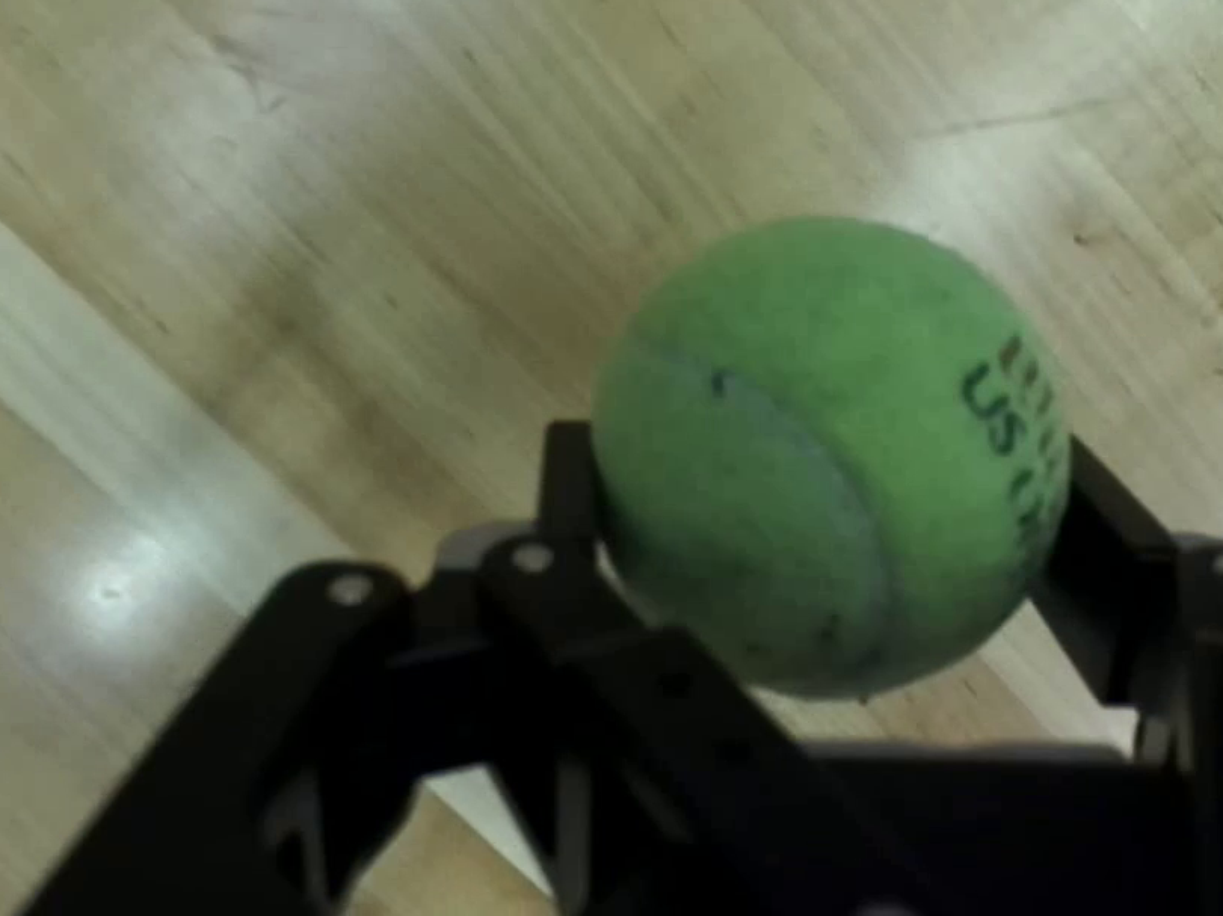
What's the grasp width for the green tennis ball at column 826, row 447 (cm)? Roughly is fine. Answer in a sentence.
The true width of the green tennis ball at column 826, row 447 is 6 centimetres.
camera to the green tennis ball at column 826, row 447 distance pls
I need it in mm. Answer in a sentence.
The z-distance from the camera to the green tennis ball at column 826, row 447 is 121 millimetres.
